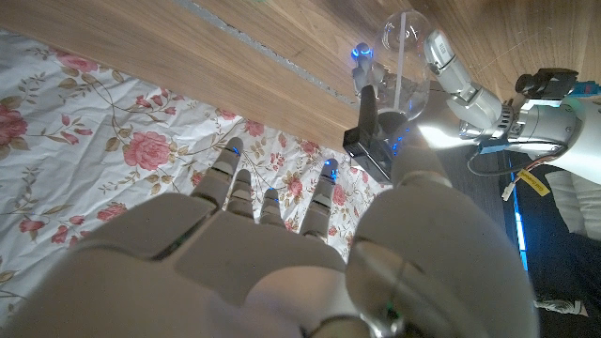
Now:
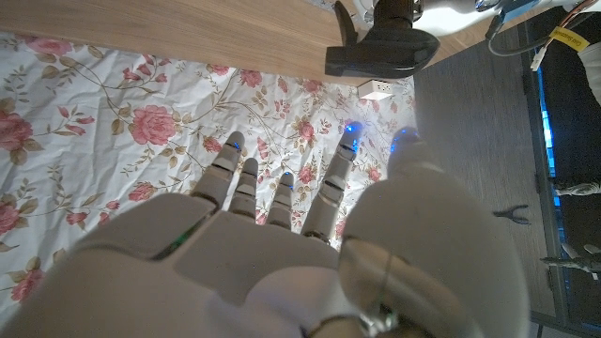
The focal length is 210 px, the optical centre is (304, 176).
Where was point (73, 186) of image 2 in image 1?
[43, 192]
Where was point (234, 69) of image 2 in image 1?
[240, 118]
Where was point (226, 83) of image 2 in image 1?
[230, 127]
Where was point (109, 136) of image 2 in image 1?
[101, 151]
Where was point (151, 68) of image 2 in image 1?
[164, 100]
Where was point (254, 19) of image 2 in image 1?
[267, 85]
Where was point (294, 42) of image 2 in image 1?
[299, 110]
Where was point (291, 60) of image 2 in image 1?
[294, 122]
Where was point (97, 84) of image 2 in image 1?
[107, 103]
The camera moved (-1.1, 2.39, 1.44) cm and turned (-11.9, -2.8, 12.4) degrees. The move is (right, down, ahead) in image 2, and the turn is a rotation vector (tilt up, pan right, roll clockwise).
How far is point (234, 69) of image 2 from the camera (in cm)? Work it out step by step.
Same point in image 1: (240, 118)
Lens distortion: small, but non-square pixels can throw off triangulation
Estimated depth ≈ 55.4 cm
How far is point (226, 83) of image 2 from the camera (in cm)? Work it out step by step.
Same point in image 1: (230, 127)
Lens distortion: small, but non-square pixels can throw off triangulation
Estimated depth ≈ 54.1 cm
